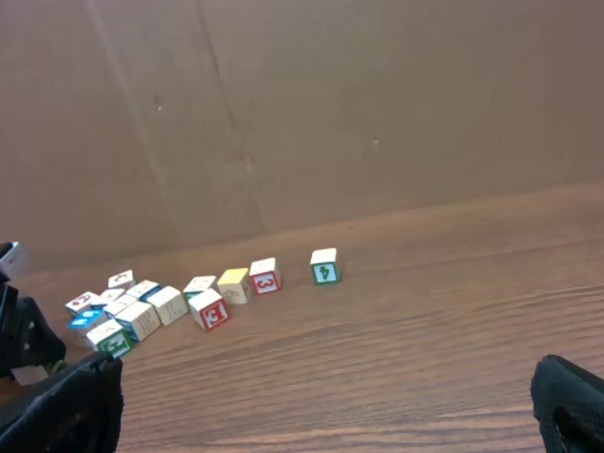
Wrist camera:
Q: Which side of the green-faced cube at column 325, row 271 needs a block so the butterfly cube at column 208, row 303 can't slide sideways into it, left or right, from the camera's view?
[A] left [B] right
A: A
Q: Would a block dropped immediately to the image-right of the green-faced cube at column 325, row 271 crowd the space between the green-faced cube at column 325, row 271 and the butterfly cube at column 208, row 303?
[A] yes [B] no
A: B
